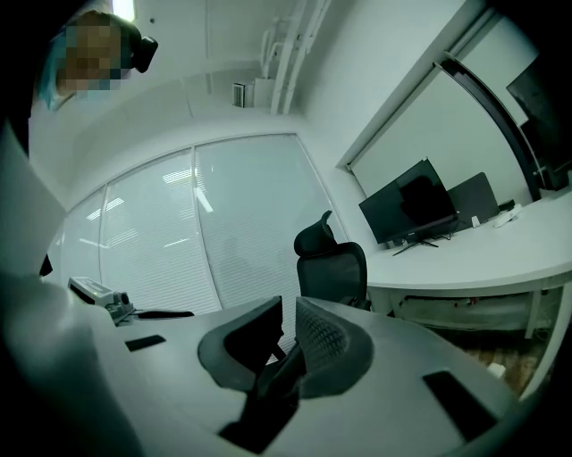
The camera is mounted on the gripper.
Input: Would the black chair be farther from the viewpoint than the surface at (182, 309)? Return a boolean.
Output: false
Input: Report the point-to-point distance between the surface at (192, 119) and the surface at (357, 263). (in inches) A rough figure will do. Tell me briefly.
Output: Around 94 in, point to point.
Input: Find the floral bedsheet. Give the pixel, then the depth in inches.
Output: I can't spot any floral bedsheet.
Input: Estimate, in the real 3D scene, the distance from the surface at (192, 253) to the surface at (234, 166). (in inches) A rough figure will do. Answer in a sentence.
Output: The distance is about 35 in.
